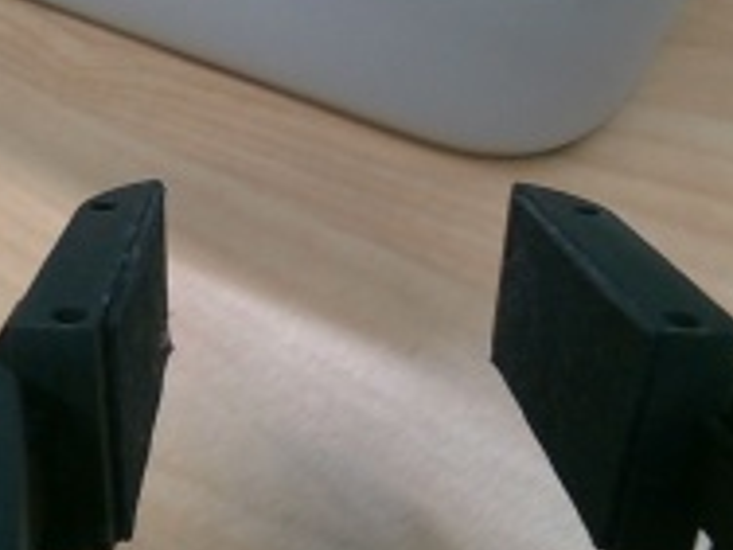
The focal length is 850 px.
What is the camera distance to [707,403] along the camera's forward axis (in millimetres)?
76

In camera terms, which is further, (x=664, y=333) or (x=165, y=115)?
(x=165, y=115)

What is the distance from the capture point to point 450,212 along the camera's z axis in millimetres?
163

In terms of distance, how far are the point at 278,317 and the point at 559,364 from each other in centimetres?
6.8

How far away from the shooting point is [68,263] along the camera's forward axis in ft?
0.262

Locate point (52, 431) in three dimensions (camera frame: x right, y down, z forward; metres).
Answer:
(-0.027, 0.014, 0.072)

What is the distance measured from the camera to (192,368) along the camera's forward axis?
0.465ft

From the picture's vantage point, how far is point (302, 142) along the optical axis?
0.172 m

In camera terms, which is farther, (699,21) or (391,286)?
(699,21)

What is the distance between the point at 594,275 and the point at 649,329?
1.0 centimetres

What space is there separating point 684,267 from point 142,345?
4.27 inches

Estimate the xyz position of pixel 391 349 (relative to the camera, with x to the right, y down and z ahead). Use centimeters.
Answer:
(0.4, 1.2, 14.6)

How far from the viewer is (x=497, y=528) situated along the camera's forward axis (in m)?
0.131

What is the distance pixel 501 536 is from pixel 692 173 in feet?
0.275

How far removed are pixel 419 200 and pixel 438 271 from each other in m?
0.016

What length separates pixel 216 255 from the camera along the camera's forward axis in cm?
15.5

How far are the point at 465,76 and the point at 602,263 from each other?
0.267ft

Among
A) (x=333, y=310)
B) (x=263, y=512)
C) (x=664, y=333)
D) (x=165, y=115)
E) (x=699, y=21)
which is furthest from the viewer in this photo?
(x=699, y=21)

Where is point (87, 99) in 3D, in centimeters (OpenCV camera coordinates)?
(-6.0, -3.8, 17.6)

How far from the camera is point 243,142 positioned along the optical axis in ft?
0.561

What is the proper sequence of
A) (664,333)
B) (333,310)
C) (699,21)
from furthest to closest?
(699,21)
(333,310)
(664,333)

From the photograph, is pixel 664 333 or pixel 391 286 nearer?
pixel 664 333

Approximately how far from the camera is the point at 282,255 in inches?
6.13
